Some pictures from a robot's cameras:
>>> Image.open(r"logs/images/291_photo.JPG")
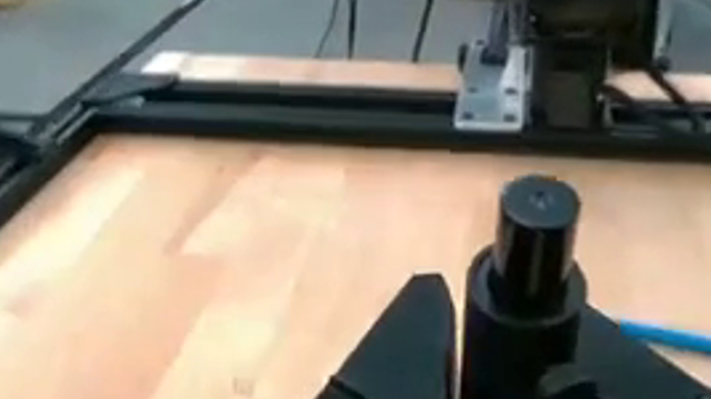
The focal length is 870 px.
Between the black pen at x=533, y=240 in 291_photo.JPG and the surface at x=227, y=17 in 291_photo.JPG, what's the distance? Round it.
around 365 cm

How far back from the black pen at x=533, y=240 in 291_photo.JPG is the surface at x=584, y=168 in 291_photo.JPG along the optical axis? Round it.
around 54 cm

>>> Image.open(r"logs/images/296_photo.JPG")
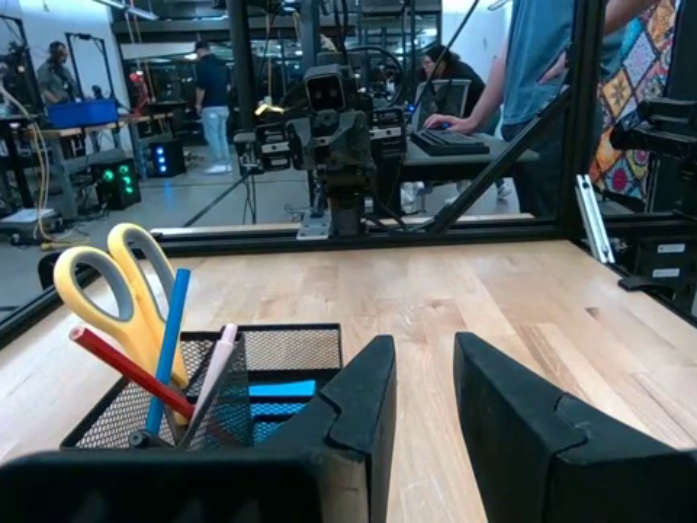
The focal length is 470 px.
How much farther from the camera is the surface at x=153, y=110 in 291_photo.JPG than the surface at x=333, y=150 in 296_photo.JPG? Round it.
11 cm

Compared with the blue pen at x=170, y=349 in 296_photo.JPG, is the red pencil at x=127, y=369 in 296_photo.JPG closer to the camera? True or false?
true

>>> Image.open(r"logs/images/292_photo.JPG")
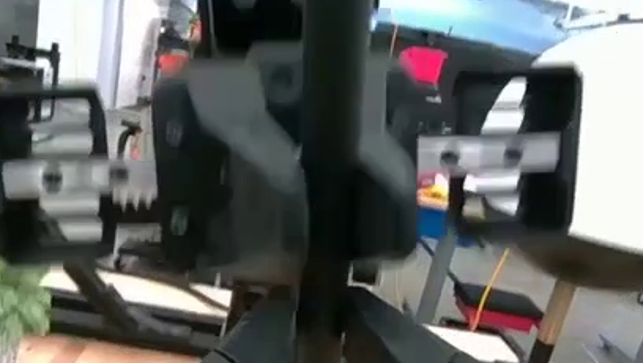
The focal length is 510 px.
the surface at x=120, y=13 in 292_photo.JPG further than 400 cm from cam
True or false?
true

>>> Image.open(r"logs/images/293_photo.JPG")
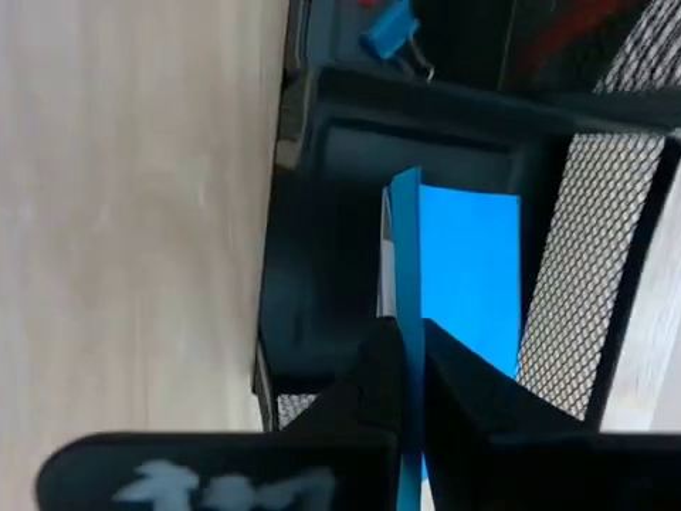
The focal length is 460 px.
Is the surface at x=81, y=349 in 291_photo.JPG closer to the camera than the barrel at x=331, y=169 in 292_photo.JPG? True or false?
false

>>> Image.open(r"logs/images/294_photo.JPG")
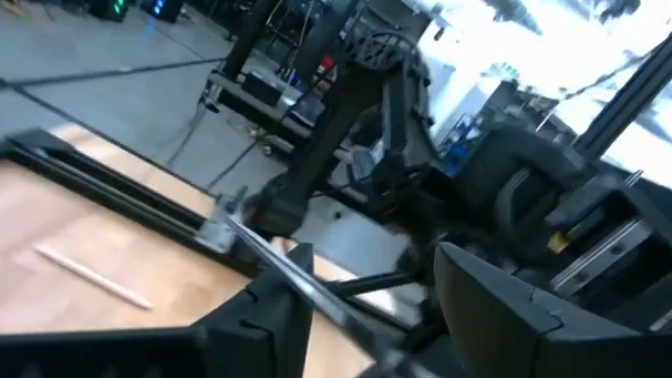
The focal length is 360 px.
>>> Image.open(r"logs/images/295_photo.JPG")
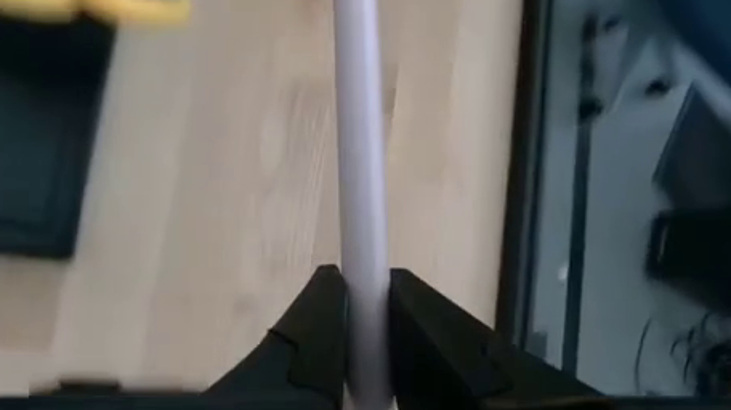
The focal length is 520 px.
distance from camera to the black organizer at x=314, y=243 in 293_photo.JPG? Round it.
around 16 cm

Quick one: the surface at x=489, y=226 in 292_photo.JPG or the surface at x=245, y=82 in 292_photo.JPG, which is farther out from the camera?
the surface at x=489, y=226 in 292_photo.JPG

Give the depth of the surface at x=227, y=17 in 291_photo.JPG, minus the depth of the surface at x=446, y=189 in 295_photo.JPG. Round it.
322 cm

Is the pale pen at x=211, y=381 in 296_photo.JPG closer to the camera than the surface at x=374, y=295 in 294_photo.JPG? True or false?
true

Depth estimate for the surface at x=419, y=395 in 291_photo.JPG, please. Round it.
around 7 cm

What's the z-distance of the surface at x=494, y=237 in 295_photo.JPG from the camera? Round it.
around 40 cm

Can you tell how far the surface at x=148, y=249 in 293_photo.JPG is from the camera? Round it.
around 15 cm

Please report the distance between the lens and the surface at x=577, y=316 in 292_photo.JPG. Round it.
around 330 cm

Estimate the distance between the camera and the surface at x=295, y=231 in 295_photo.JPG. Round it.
around 32 cm

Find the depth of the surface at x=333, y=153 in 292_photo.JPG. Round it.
around 9 cm

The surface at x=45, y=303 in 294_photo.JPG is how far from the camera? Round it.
around 38 cm

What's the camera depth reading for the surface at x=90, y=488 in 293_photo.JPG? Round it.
around 4 cm

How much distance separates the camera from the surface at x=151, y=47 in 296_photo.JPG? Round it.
around 483 cm

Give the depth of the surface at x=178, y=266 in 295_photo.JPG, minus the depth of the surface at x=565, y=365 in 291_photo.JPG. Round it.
20 cm

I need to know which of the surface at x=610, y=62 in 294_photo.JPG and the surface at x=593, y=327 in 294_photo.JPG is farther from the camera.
the surface at x=610, y=62 in 294_photo.JPG

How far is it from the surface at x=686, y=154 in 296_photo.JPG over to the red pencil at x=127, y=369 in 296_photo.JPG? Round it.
around 85 cm

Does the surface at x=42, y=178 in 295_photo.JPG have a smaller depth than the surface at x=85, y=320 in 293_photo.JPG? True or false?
false

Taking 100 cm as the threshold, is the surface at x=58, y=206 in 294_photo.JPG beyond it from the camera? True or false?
false

